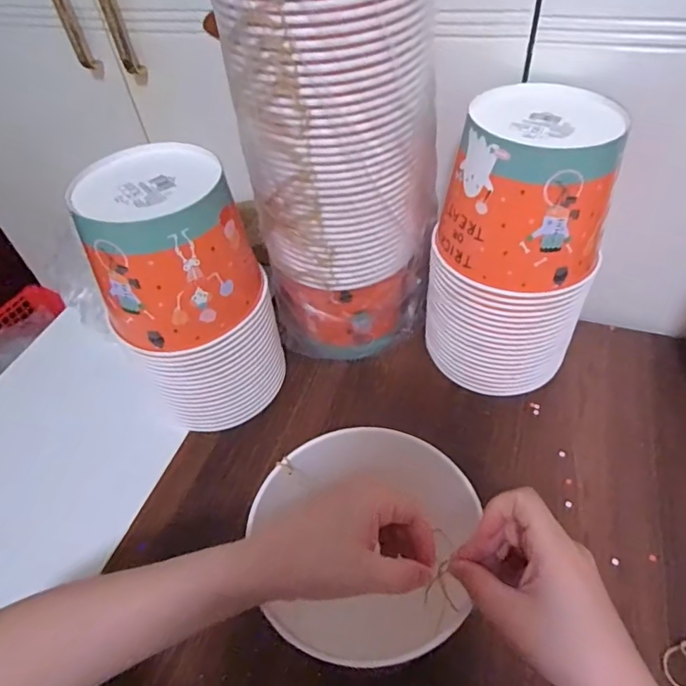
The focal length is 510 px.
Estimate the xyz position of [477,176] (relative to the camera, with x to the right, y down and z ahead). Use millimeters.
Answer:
(114, -141, 430)

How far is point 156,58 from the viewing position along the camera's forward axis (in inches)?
24.05

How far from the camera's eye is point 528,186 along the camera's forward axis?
407mm

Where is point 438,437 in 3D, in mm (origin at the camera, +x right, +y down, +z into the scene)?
(106, 105, 562)

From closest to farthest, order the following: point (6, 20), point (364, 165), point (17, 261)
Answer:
point (364, 165), point (6, 20), point (17, 261)

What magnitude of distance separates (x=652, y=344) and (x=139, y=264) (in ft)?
1.911

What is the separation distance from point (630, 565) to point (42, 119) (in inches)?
46.45

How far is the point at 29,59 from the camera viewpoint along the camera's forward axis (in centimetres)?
93.6

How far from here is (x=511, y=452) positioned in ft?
1.756

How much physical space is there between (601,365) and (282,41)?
0.484m

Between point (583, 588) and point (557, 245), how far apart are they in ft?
0.910

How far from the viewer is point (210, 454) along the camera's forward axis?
556 millimetres

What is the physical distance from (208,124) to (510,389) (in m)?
0.533

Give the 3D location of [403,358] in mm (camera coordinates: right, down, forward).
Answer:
(74, 18, 619)

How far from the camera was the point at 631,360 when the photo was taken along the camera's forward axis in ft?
1.970

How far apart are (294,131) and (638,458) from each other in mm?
461

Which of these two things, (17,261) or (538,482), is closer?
(538,482)

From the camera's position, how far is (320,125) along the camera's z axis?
15.58 inches

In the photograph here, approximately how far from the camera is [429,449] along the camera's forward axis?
1.260 ft

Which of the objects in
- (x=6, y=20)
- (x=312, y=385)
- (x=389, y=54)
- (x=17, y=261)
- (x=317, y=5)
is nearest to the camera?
(x=317, y=5)

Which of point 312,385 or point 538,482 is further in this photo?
point 312,385

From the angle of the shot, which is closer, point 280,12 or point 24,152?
point 280,12

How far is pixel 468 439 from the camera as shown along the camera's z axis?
0.556 m
